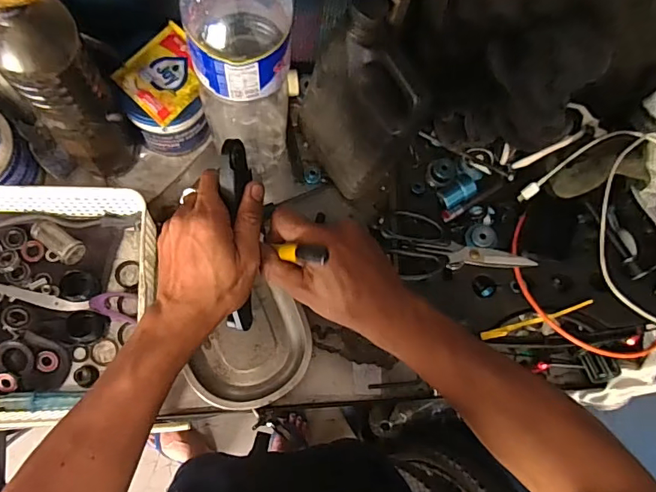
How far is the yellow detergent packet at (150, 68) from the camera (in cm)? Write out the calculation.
Edge pixels: (121, 91), (183, 30)
Actual span ~ 9.4 cm
Span in pixels = sqrt((183 - 121)**2 + (91 - 30)**2) = 87 px
Focal length ~ 470 px
Depth = focal length * actual span / span in pixels = 470 * 9.4 / 87 = 50.8 cm
